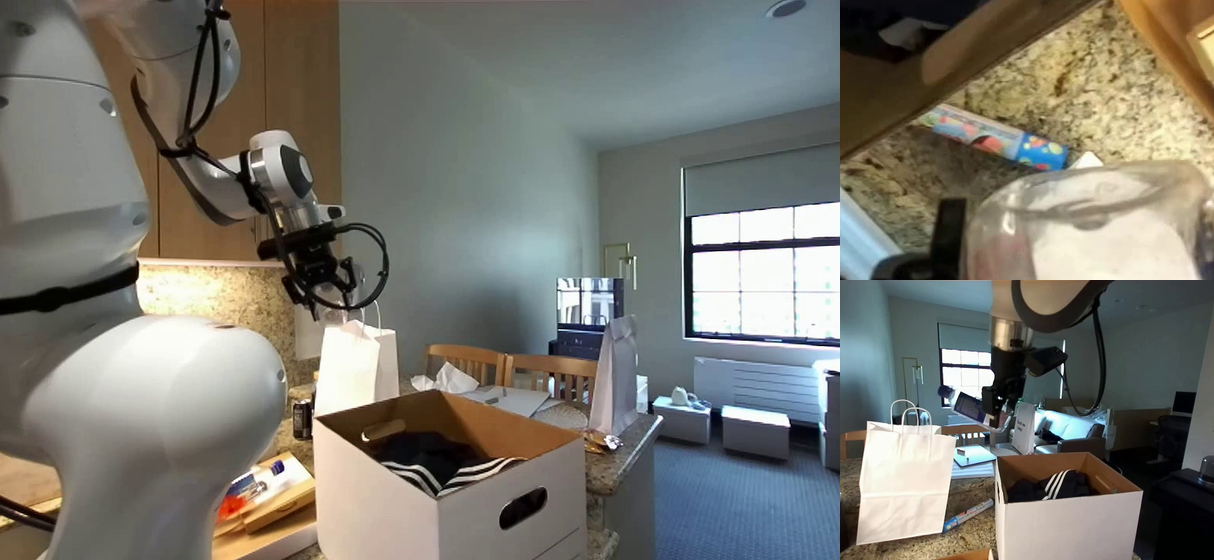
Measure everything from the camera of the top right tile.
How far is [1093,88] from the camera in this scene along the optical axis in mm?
651

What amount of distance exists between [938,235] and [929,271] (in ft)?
0.062

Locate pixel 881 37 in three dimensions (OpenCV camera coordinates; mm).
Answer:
(-113, -80, 479)

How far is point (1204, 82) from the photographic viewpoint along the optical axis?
0.604 meters

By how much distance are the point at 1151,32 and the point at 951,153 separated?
0.255 metres

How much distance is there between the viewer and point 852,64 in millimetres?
508

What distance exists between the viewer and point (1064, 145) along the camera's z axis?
0.693m

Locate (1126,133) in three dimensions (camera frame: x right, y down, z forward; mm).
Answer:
(105, -6, 674)

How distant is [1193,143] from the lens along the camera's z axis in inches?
26.29

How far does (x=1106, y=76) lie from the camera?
64.1 cm

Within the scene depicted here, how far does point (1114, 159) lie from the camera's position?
0.694 m

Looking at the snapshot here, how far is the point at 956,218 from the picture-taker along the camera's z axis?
147mm

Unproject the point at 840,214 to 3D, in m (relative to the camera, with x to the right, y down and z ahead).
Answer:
(-0.196, 0.078, 0.631)

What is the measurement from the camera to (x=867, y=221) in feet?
2.084
